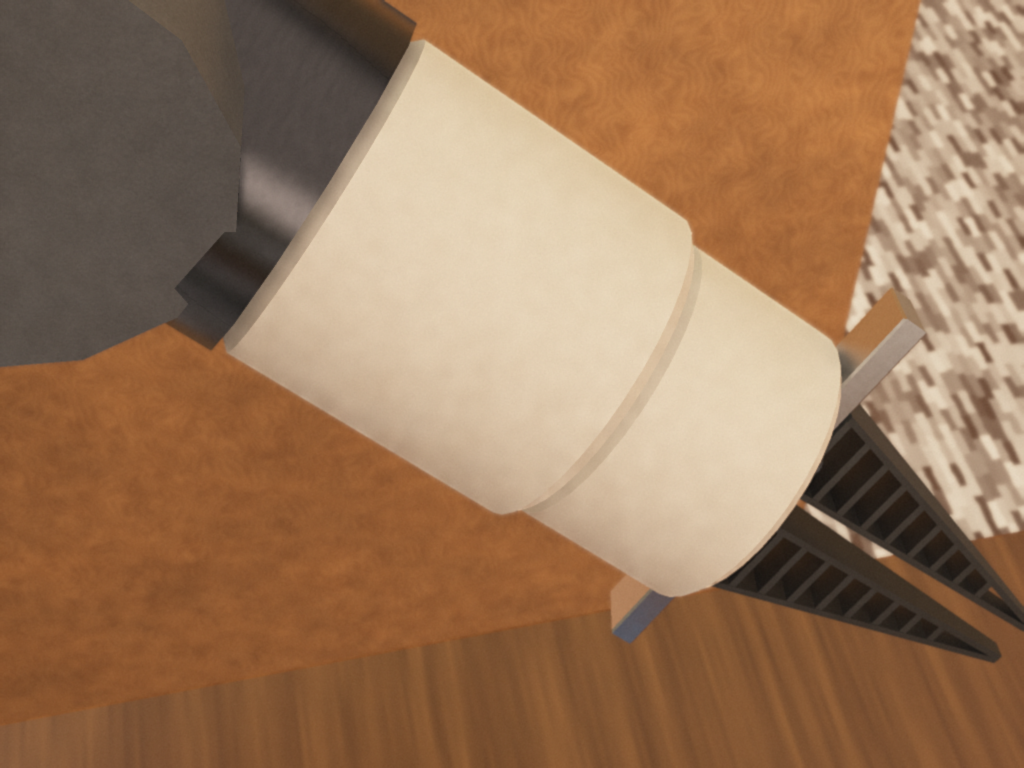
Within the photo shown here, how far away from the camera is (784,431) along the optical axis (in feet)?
0.895

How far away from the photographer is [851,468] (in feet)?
1.007

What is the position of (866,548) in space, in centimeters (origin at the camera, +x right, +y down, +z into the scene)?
(35.5, 16.5, 142.8)

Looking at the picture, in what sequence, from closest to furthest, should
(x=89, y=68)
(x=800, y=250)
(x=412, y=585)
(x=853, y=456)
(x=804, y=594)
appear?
(x=89, y=68) → (x=853, y=456) → (x=804, y=594) → (x=800, y=250) → (x=412, y=585)

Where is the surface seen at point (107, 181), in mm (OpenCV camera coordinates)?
(-66, -33, 233)

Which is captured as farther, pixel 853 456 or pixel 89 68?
pixel 853 456

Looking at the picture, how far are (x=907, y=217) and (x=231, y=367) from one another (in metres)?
1.139

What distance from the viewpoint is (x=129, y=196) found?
23.6cm

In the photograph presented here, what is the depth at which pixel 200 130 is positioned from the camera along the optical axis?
0.226 metres

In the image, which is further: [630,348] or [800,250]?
[800,250]

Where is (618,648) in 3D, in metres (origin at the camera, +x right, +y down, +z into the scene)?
(0.033, 0.082, 0.443)

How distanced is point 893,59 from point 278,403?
39.1cm

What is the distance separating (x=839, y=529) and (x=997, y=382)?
0.902ft

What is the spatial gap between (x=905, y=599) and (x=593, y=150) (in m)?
0.452

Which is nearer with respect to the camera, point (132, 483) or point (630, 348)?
point (630, 348)

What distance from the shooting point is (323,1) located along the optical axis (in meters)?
0.251

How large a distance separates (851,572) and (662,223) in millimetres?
92

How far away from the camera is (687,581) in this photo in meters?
0.286

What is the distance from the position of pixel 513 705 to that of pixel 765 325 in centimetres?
19.3

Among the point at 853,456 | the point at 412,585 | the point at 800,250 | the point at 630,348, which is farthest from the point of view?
the point at 412,585

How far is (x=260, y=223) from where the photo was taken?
244mm

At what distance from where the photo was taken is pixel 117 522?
0.891 metres

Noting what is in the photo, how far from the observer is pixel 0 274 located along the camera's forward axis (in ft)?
0.810
